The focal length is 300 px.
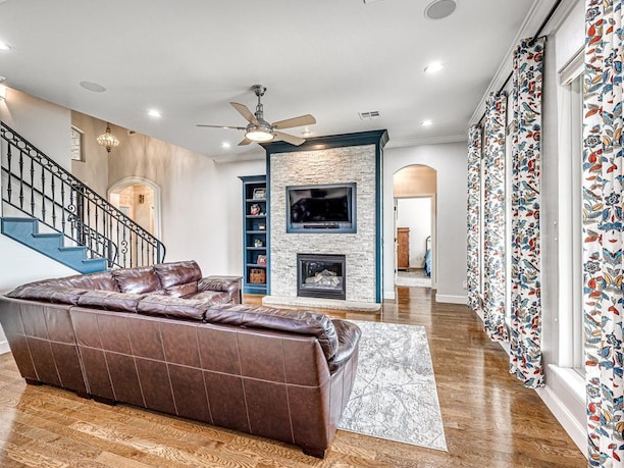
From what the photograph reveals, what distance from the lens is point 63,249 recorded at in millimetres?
3833

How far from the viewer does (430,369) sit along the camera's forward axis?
292 centimetres

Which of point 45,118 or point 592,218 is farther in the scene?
point 45,118

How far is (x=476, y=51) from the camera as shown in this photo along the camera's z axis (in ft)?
9.28

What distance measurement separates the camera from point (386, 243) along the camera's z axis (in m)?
5.90

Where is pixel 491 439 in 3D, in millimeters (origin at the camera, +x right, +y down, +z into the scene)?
(1163, 1331, 1946)

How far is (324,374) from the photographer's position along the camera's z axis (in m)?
1.66

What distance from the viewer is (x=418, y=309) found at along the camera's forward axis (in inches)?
199

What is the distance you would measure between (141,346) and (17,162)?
4.16m

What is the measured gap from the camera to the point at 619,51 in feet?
4.03

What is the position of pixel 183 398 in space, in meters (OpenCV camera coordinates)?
(-0.86, 1.10, 2.00)

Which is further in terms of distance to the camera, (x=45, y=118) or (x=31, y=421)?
(x=45, y=118)

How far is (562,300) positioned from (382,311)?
117 inches

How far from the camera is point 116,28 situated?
95.9 inches

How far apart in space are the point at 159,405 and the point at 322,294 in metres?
3.58

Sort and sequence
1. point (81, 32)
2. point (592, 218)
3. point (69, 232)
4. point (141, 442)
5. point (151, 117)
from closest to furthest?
point (592, 218) → point (141, 442) → point (81, 32) → point (151, 117) → point (69, 232)

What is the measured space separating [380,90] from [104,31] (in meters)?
2.78

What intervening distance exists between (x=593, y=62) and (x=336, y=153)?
4.02 metres

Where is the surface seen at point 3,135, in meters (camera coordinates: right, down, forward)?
(-3.90, -1.25, 3.78)

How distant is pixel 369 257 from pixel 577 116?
339 cm

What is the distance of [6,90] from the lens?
4.21 meters

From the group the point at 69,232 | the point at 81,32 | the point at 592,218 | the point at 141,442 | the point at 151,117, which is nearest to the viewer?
the point at 592,218

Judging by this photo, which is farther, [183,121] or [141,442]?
[183,121]
